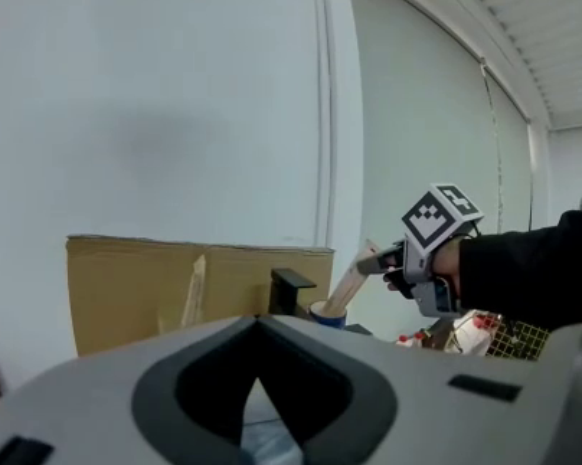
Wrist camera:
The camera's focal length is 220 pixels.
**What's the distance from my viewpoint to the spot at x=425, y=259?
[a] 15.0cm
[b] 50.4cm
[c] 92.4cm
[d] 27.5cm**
d

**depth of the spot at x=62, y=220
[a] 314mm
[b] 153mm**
a

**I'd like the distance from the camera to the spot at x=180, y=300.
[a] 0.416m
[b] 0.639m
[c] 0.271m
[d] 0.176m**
a

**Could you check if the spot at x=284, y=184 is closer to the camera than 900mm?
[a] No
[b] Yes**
b

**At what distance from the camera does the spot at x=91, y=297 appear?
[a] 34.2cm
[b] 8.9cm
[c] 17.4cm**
a

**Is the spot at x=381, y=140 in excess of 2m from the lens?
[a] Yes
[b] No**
b

